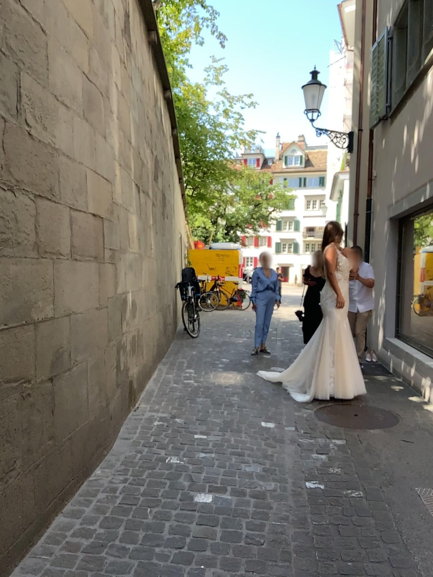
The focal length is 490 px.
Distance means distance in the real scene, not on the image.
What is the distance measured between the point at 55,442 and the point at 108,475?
1.92 feet

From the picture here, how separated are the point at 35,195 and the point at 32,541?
5.21ft

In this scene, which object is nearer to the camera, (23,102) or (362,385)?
(23,102)

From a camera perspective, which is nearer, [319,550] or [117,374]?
[319,550]

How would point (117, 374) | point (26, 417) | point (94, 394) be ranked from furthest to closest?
1. point (117, 374)
2. point (94, 394)
3. point (26, 417)

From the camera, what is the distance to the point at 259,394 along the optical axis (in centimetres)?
496

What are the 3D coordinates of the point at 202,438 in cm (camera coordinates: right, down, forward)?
(-11, 111, 363)

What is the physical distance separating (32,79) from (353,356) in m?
3.81

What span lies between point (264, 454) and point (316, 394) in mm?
1604

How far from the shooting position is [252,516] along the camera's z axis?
8.49 feet

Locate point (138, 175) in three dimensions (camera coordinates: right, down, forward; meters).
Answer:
(-0.75, -1.09, 4.73)

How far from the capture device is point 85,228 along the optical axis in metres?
3.01

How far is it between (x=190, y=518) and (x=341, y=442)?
157 cm

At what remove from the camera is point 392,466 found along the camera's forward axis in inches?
128

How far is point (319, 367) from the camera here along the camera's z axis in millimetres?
4887

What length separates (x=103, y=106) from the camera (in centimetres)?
347

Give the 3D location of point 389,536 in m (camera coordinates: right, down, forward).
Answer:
(0.84, 1.21, 2.39)

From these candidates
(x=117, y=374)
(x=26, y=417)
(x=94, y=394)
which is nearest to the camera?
(x=26, y=417)

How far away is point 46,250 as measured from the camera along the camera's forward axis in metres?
2.44

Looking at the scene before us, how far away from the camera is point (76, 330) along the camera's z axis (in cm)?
282

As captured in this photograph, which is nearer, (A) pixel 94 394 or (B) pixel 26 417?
(B) pixel 26 417

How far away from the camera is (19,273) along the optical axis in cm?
216

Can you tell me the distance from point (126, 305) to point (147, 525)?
1964 mm
